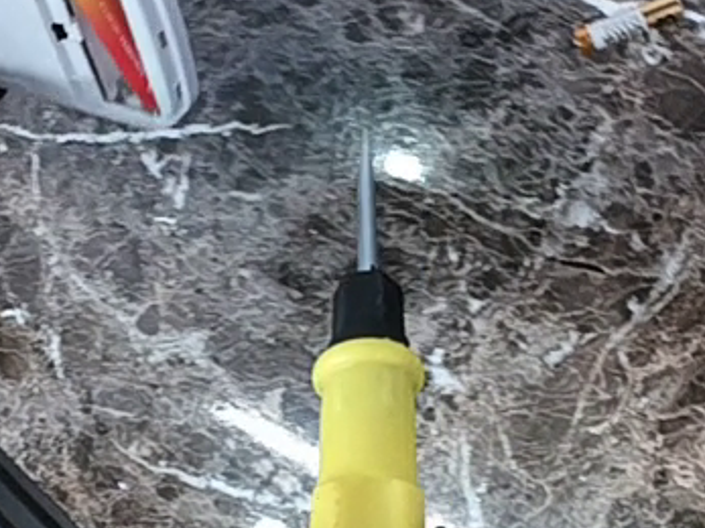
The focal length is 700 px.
Q: Am I right that the spot at pixel (281,21) is closer to the camera than the spot at pixel (159,15), or not?
A: no
Q: Quick one: the spot at pixel (401,397) or the spot at pixel (551,309), which is farther out from the camera?
A: the spot at pixel (551,309)
Q: how far between the spot at pixel (494,360) and the spot at pixel (281,21)
(in centimeters)
A: approx. 19.0 cm
Q: does the spot at pixel (494,360) sit closer to the lens than the spot at pixel (159,248) does
A: yes
Q: How far is the spot at pixel (307,53) from me, looking through this camera? (in centimeters)
A: approx. 31.3 cm
